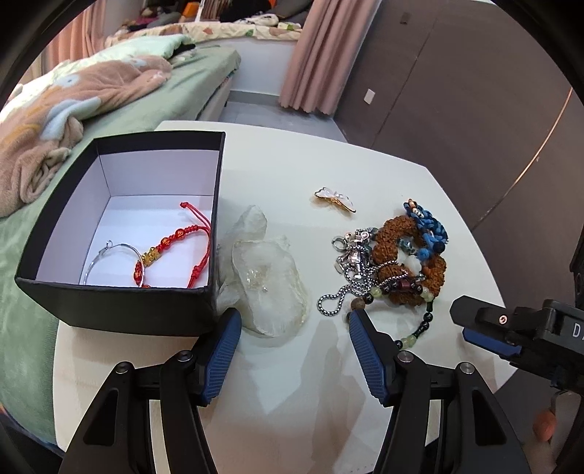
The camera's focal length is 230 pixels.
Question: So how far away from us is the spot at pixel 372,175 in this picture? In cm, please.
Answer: approximately 25.9 cm

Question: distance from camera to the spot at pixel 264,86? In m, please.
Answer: approximately 1.313 m

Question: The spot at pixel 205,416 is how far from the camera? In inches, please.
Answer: approximately 3.4 in

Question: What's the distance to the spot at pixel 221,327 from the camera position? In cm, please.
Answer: approximately 9.5 cm

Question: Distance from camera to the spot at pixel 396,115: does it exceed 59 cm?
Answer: yes

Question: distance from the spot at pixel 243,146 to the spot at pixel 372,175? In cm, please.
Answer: approximately 16.0 cm

